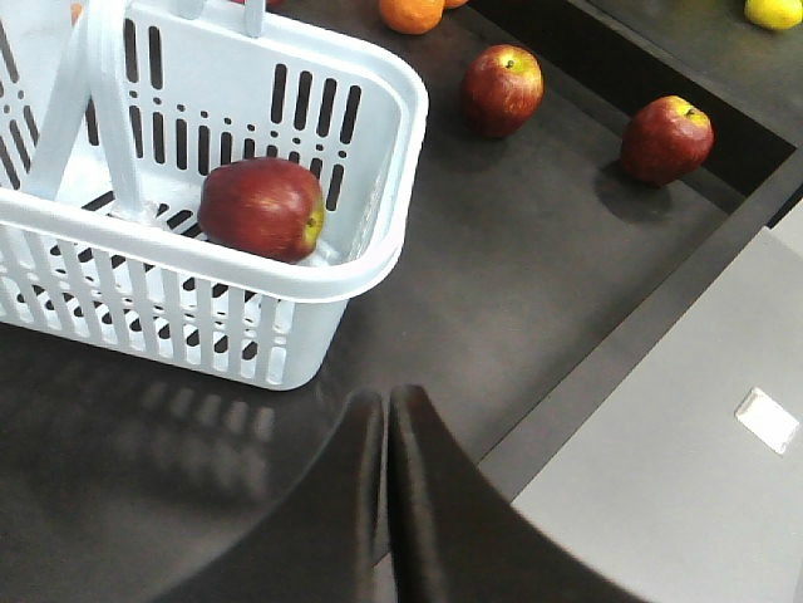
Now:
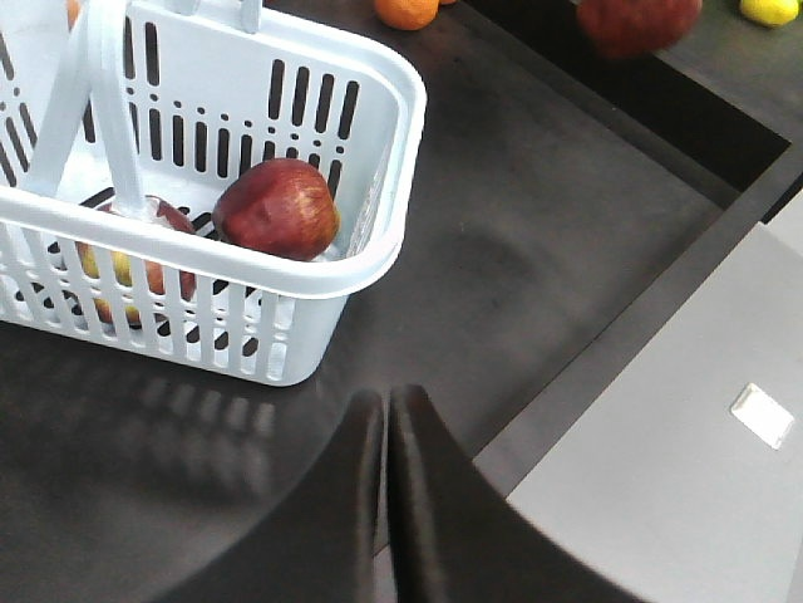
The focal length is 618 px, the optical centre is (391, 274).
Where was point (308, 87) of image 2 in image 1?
[310, 91]
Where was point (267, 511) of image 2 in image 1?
[267, 516]
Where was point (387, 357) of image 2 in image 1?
[388, 361]
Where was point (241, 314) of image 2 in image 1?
[241, 318]
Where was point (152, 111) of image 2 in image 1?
[155, 114]
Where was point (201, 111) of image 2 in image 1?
[204, 114]
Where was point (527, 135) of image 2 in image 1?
[531, 138]
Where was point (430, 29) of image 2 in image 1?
[435, 33]
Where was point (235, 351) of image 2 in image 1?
[234, 354]
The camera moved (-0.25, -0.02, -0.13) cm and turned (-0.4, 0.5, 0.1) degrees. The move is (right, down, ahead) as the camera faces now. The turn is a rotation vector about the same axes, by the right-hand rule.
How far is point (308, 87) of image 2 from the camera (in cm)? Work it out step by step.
Same point in image 1: (310, 91)
Lens distortion: small
Corrected for the turn = (310, 91) rotated by (0.4, -0.5, -0.1) degrees = (304, 86)
Shift in x = 304 − 308 = -4 px, too small to triangulate
Depth ≈ 39.4 cm
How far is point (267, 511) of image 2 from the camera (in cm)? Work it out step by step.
Same point in image 1: (267, 516)
Lens distortion: small
Corrected for the turn = (267, 516) rotated by (0.4, -0.5, -0.1) degrees = (262, 512)
Shift in x = 262 − 267 = -5 px, too small to triangulate
Depth ≈ 34.3 cm
